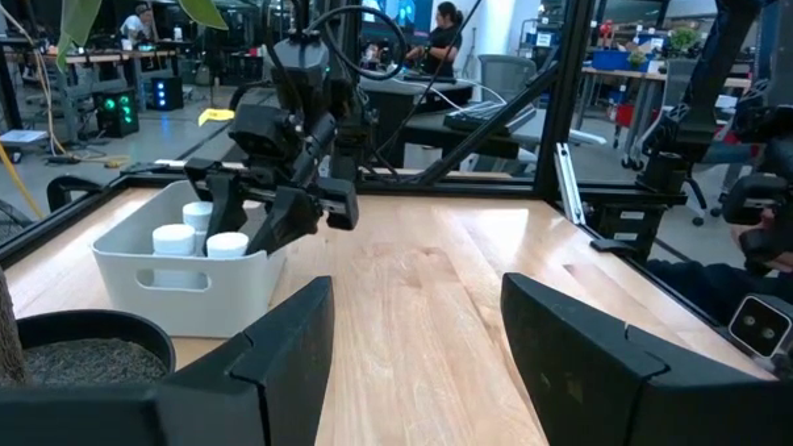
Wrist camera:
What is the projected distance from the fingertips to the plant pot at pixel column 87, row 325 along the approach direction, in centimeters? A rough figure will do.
It's 11 cm.
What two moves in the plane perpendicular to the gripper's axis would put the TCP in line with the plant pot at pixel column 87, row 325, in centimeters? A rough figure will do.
18 cm left and 9 cm down.
